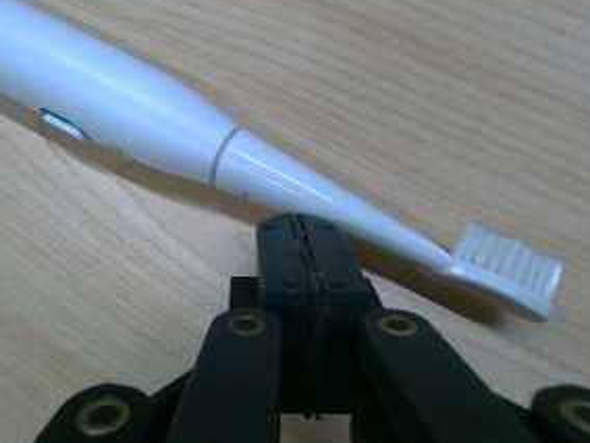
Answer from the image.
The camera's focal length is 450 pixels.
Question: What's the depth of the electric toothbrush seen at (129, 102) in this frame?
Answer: Approx. 109 mm

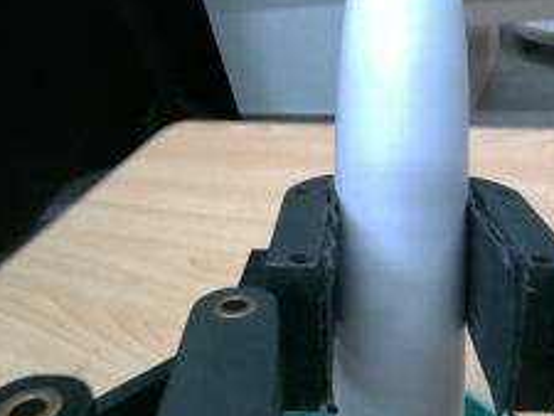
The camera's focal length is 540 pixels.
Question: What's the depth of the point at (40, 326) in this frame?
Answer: Approx. 373 mm

